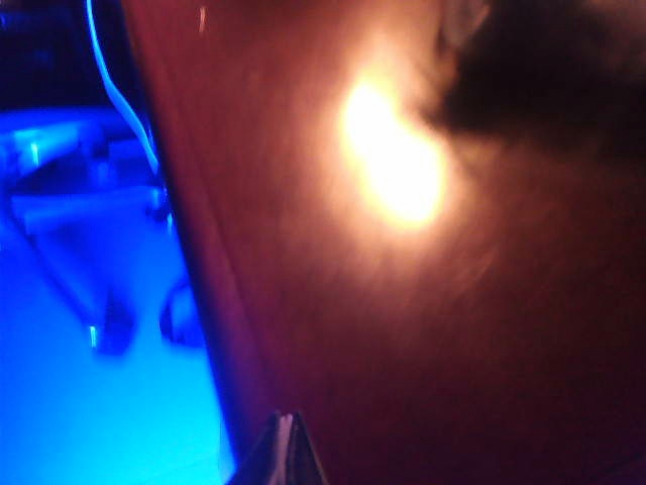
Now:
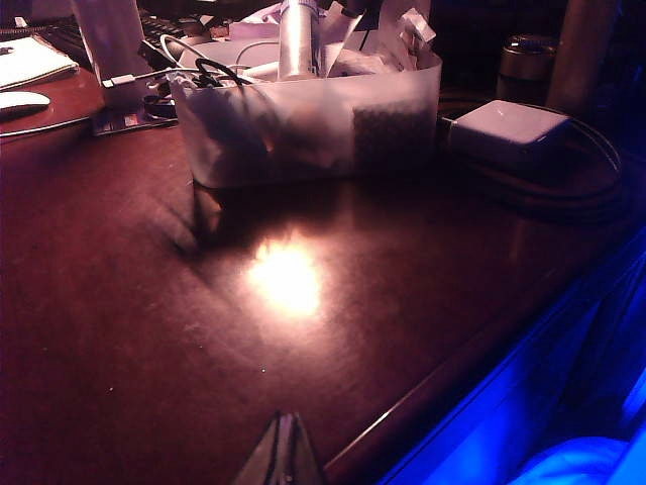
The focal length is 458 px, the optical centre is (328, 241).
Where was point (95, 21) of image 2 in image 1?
out of view
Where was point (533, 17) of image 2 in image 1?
out of view
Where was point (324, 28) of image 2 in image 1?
out of view
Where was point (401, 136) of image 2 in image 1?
out of view
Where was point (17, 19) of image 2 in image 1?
out of view
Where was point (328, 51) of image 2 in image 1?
out of view
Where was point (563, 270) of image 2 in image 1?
out of view
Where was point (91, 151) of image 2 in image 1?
out of view
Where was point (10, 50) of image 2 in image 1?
out of view
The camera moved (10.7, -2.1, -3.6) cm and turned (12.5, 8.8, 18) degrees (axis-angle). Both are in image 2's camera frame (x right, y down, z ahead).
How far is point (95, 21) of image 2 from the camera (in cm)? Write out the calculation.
Match in image 1: out of view, so can't triangulate
Estimated depth ≈ 50.1 cm
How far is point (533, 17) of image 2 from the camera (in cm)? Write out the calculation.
Match in image 1: out of view, so can't triangulate
Estimated depth ≈ 75.7 cm
